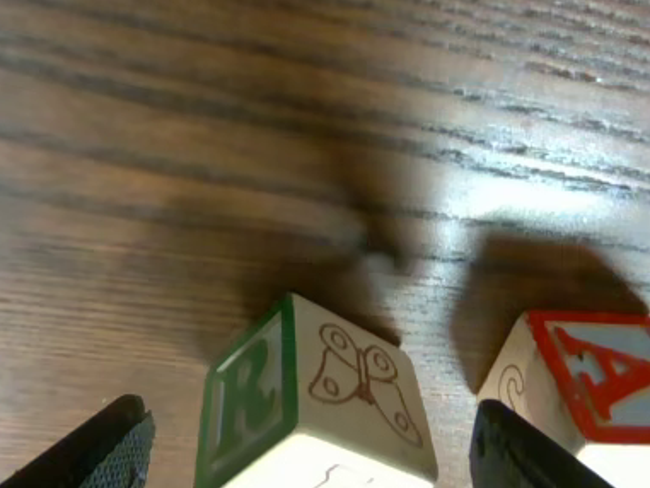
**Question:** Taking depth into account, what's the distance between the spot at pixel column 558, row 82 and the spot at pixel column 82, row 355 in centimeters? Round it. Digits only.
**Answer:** 10

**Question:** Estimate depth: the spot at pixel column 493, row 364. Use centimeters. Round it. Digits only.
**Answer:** 12

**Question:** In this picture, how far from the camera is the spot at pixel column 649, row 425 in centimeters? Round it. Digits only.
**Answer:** 9

